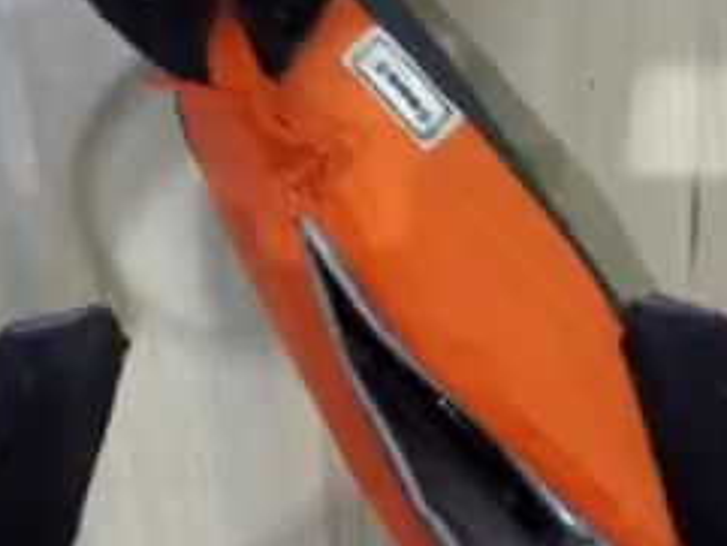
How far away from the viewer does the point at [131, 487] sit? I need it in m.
0.424 m, roughly.
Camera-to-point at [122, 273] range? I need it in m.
I'd say 0.397 m.
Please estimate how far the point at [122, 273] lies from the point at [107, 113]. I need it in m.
roughly 0.058 m
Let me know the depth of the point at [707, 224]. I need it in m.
The camera is 0.375 m from the point at [707, 224].
